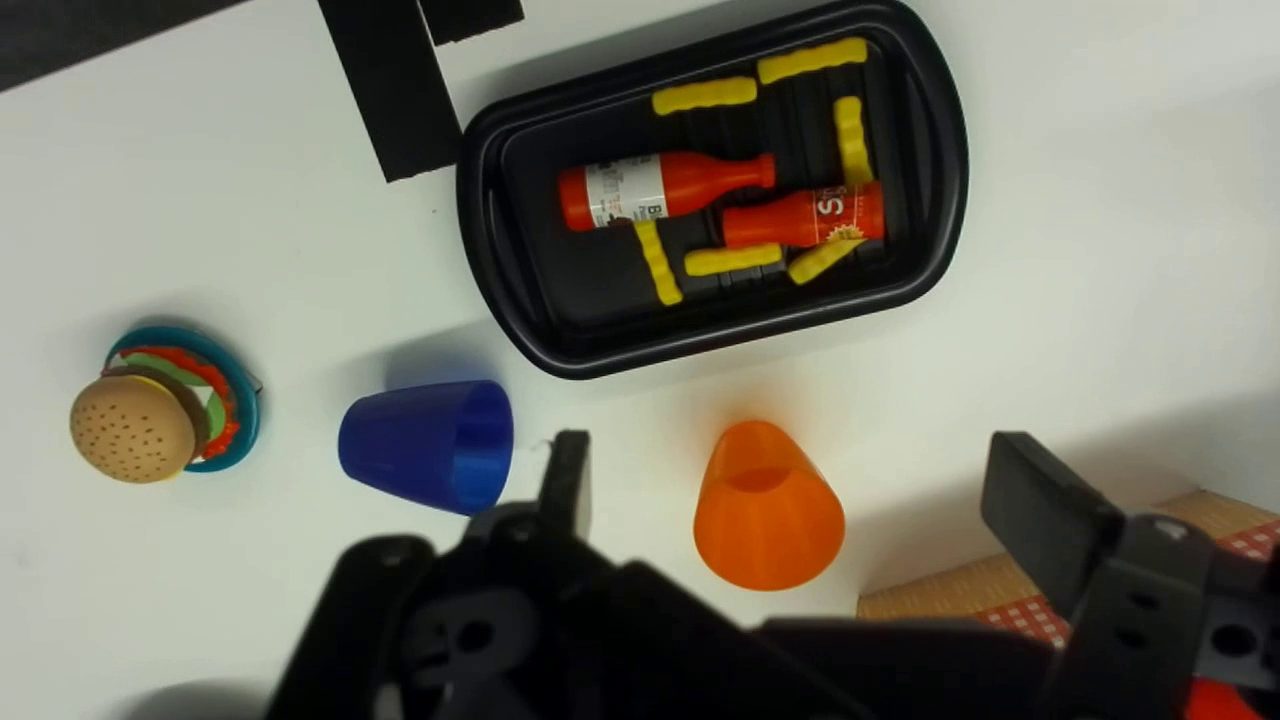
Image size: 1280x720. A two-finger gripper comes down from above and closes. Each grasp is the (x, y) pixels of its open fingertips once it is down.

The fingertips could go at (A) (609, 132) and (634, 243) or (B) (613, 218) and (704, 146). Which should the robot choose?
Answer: A

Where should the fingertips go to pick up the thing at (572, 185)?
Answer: [[659, 129], [674, 233]]

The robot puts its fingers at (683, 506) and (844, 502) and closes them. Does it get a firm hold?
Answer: Yes

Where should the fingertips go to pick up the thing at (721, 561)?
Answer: [[685, 520], [845, 495]]

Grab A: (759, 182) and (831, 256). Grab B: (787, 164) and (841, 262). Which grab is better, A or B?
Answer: B

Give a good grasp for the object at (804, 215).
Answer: [[797, 170], [831, 254]]

